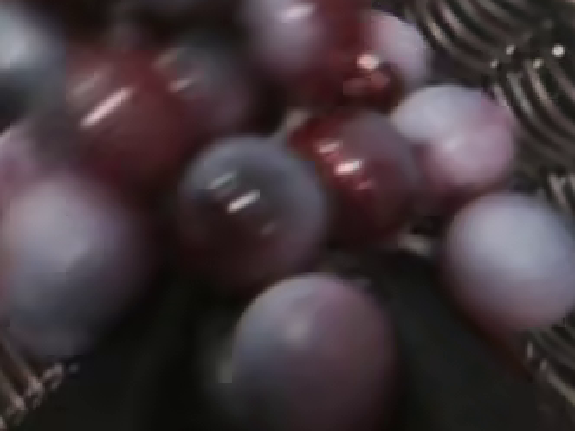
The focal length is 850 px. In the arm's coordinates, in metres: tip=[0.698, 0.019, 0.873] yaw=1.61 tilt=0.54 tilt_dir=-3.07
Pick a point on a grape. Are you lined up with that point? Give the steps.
Grape: pixel (239, 241)
Spot straight below the gripper: (283, 335)
Gap right in the image ≈ -0.005 m
Gap up in the image ≈ 0.012 m
Image right, in the arm's axes = (cos(yaw), sin(yaw)) = (cos(1.61), sin(1.61)) = (-0.039, 0.999)
Image up, in the arm's axes = (-sin(yaw), cos(yaw)) = (-0.999, -0.039)
Move = gap right × image right + gap up × image up = -0.005 × (-0.039, 0.999) + 0.012 × (-0.999, -0.039) = (-0.012, -0.005) m
New position = tip + move = (0.698, 0.019) + (-0.012, -0.005) = (0.686, 0.014) m
Length of the move = √((-0.012)² + (-0.005)²) = 0.013 m
Lined up (within 0.02 m)? 0.013 < 0.02, so yes
